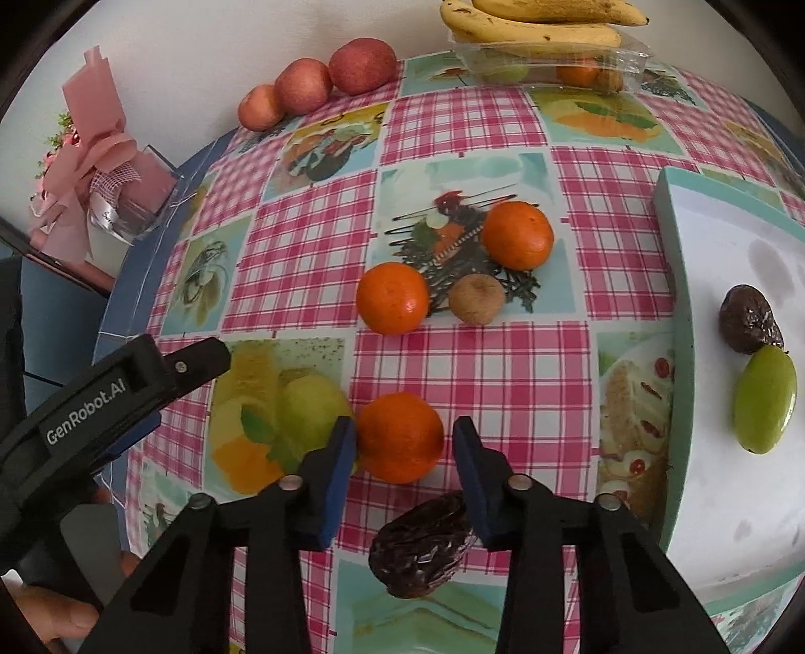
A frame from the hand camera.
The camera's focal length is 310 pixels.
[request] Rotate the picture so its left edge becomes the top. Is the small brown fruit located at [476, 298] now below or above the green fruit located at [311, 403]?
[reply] Below.
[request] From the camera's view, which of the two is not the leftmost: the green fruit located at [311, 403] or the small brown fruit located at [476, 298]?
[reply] The small brown fruit.
